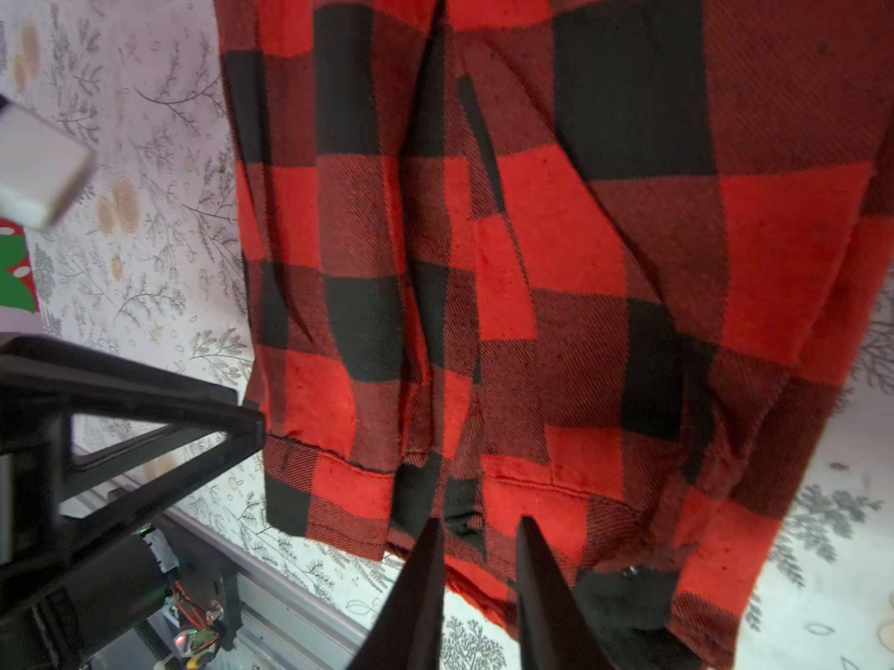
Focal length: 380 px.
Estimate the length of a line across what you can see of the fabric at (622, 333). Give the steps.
Physical size ≈ 21.6 cm
Edges: (252, 333), (862, 333)
Size in the image = 862 − 252 = 610 px
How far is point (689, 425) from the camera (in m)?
0.11
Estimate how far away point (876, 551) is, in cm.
10.4
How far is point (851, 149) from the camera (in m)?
0.08
